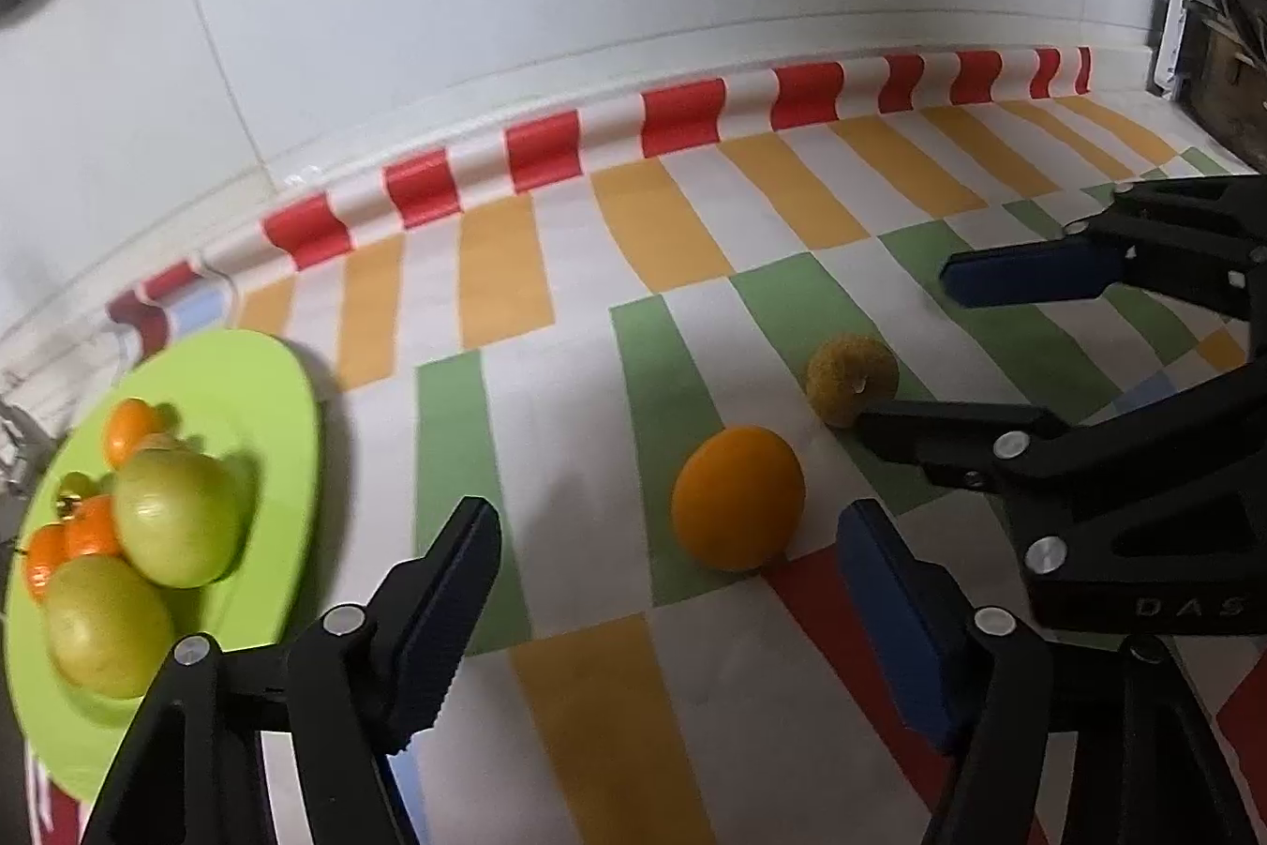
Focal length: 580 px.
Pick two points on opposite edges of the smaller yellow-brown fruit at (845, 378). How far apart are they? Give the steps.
Real span ≈ 2.9 cm
Edge pixels: (810, 405), (889, 347)
Apparent span = √((889 - 810)² + (405 - 347)²) = 98 px
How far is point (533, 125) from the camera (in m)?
0.26
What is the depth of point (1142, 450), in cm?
7.5
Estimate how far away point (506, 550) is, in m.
0.15
